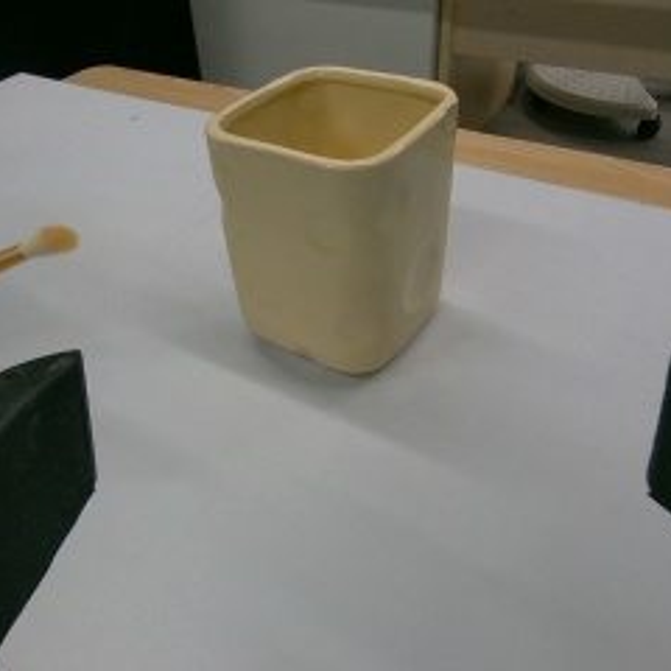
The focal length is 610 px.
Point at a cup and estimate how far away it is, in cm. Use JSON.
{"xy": [339, 211], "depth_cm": 21.5}
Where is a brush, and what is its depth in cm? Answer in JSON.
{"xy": [6, 258], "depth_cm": 22.8}
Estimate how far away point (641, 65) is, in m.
1.254
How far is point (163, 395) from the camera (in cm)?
28.0
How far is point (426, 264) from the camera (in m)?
0.264
